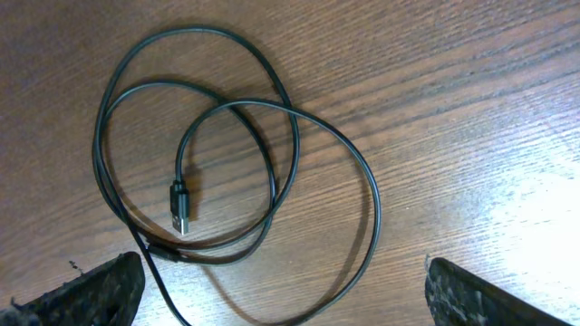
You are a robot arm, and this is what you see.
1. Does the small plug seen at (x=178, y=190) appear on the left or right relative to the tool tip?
Left.
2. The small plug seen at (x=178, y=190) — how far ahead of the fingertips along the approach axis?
8.2 centimeters.
